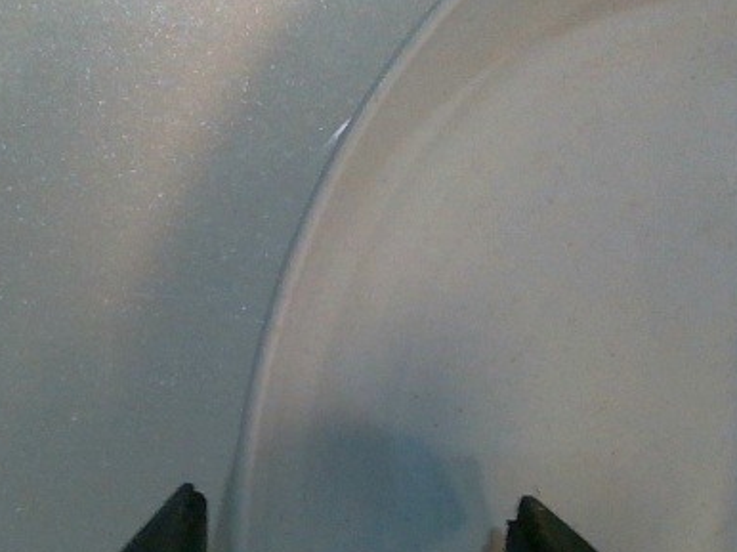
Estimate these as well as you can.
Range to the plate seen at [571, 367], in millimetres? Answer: Roughly 114mm.
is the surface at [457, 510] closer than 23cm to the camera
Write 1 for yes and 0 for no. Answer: 1
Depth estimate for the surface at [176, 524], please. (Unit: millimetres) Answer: Roughly 84mm.
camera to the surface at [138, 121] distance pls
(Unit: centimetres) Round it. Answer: Roughly 11cm.
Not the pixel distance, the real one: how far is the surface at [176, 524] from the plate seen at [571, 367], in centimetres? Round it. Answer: Roughly 6cm.
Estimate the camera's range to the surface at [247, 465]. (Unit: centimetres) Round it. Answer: Roughly 9cm.
